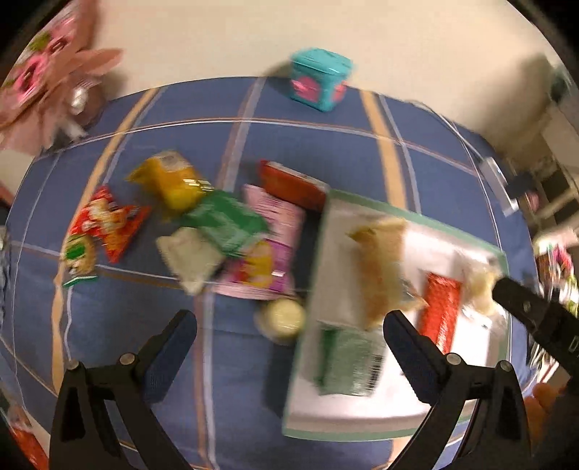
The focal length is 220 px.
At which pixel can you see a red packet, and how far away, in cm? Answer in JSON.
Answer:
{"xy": [105, 224], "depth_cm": 17.3}

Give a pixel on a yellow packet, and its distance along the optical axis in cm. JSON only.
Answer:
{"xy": [173, 180], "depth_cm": 19.4}

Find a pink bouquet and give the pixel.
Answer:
(47, 83)

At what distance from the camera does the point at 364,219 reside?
0.23 m

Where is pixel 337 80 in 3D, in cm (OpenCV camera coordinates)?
(6.9, -23.8, 24.4)

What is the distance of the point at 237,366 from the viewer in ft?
0.58

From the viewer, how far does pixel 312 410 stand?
0.542 feet

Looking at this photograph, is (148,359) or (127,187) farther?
(127,187)

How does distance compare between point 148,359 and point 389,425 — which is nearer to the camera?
point 148,359

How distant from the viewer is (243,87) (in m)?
0.31

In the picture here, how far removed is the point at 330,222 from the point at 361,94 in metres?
0.30

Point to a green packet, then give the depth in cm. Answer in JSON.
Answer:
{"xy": [228, 220], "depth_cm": 16.5}

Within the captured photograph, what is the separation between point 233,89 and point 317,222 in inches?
11.44

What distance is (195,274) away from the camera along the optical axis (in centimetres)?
18.7

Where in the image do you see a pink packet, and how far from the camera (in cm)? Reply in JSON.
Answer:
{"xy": [267, 246], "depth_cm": 18.1}

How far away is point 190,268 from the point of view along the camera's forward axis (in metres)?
0.19

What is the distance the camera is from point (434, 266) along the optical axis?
0.732ft

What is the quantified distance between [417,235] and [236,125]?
0.905ft

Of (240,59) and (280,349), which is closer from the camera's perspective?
(280,349)

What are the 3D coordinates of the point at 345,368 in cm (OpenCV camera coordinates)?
(4.6, 9.8, 15.8)

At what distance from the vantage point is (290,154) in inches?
10.12

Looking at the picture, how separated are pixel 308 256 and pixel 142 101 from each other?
435mm
